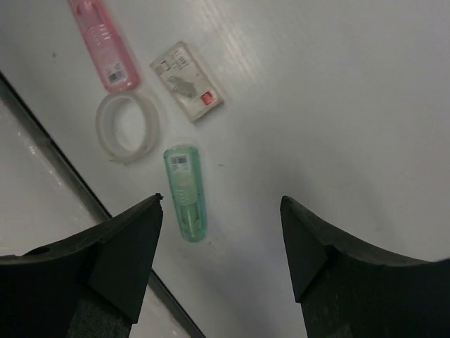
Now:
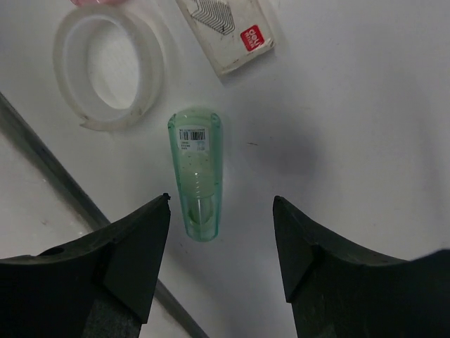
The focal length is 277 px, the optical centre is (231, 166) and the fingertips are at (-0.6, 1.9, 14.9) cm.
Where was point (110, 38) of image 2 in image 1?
[127, 108]
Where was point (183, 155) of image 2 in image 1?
[174, 175]
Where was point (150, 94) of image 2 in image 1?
[151, 137]
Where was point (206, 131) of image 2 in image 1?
[187, 156]
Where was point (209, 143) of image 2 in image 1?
[190, 164]
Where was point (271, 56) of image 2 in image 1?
[223, 107]
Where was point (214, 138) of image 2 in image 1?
[193, 161]
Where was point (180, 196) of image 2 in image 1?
[174, 206]
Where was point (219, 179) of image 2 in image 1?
[200, 191]
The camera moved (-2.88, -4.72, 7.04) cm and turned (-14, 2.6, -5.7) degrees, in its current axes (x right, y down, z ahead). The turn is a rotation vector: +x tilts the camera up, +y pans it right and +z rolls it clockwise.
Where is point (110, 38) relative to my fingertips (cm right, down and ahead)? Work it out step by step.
Match in image 1: (127, 108)
Lens distortion: small
With the camera's turn undone = (127, 108) rotated by (14, -2.6, 5.7) degrees = (112, 18)
Disparity in y = 18 - 38 = -20 px
Pixels from centre = 18 - 166 = -148 px
Depth = (focal length · move down - pixels from centre · move ahead) / disparity = (277 · (-4.72) - (-148) · 7.04) / (-20) = (-1307.44 - (-1041.92)) / (-20) = -265.52 / (-20) = 13.3 cm
Right of the camera = (x - centre x) · depth / focal length = (110 - 231) · 13.3 / 277 = -5.8 cm
Down from the camera = (y - centre y) · depth / focal length = (38 - 166) · 13.3 / 277 = -6.1 cm
From the fingertips = (right, down, depth) - fingertips = (-5.8, -6.1, 13.3) - (-0.6, 1.9, 14.9) = (-5.2, -8.0, -1.6) cm
Between the fingers? no
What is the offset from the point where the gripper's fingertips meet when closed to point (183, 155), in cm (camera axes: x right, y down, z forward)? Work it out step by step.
Match in image 1: (174, 175)
Lens distortion: small
With the camera's turn undone = (174, 175) rotated by (14, -2.6, 5.7) degrees = (162, 100)
Disparity in y = 100 - 155 = -55 px
Pixels from centre = 100 - 166 = -66 px
Depth = (focal length · move down - pixels from centre · move ahead) / disparity = (277 · (-4.72) - (-66) · 7.04) / (-55) = (-1307.44 - (-464.64)) / (-55) = -842.8 / (-55) = 15.3 cm
Right of the camera = (x - centre x) · depth / focal length = (183 - 231) · 15.3 / 277 = -2.7 cm
Down from the camera = (y - centre y) · depth / focal length = (155 - 166) · 15.3 / 277 = -0.6 cm
From the fingertips = (right, down, depth) - fingertips = (-2.7, -0.6, 15.3) - (-0.6, 1.9, 14.9) = (-2.1, -2.5, 0.4) cm
Between the fingers? no
